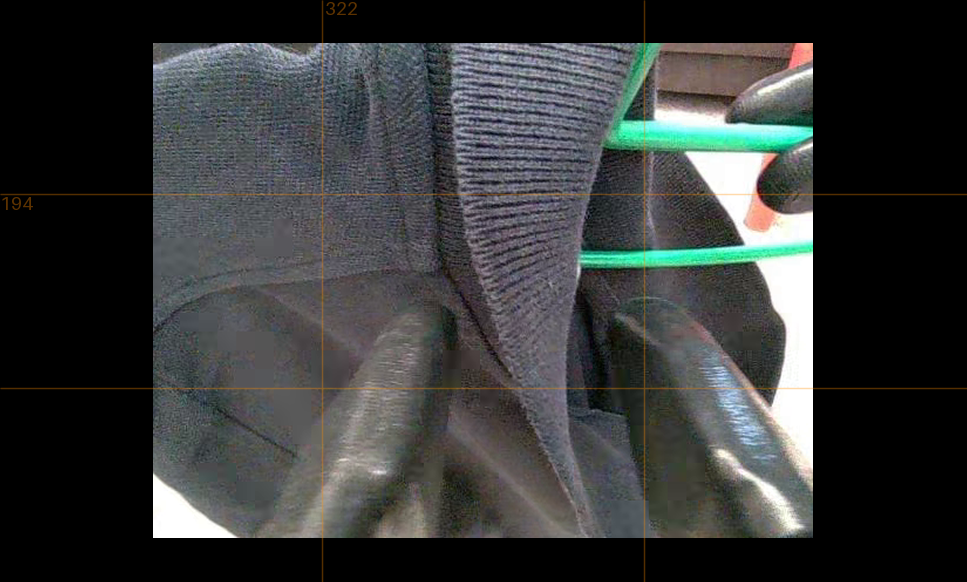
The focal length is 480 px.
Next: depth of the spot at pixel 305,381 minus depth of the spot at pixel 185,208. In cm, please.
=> 4.0
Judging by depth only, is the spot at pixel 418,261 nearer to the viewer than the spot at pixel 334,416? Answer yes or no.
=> No.
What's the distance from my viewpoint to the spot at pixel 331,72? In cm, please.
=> 8.6
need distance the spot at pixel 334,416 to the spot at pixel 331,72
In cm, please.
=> 6.1
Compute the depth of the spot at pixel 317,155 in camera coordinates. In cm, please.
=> 9.3
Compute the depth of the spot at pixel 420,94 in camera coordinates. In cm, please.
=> 7.8
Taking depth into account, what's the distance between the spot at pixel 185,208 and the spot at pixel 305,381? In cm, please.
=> 6.1
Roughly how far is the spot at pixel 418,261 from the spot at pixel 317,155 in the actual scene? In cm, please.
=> 2.8
